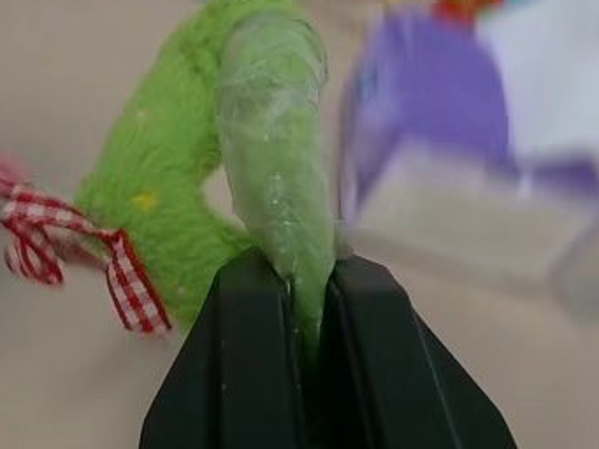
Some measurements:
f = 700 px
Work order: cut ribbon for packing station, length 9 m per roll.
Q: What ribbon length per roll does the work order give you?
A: The work order gives a length of 9 m per roll.
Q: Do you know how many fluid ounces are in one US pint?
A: 16 US fluid ounces
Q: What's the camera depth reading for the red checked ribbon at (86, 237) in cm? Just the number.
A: 12.3
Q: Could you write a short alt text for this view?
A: A robot's dark gripper holds a plastic-wrapped green item near a fuzzy green toy and a blurry purple and white object.
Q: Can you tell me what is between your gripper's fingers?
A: A green item in clear plastic
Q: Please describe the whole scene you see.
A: Your dark gripper reaches in from the bottom, over a pale surface. A fuzzy green toy with a checked ribbon lies on the left, and a blurry purple and white object is on the right. Some bright colours show at the top edge.
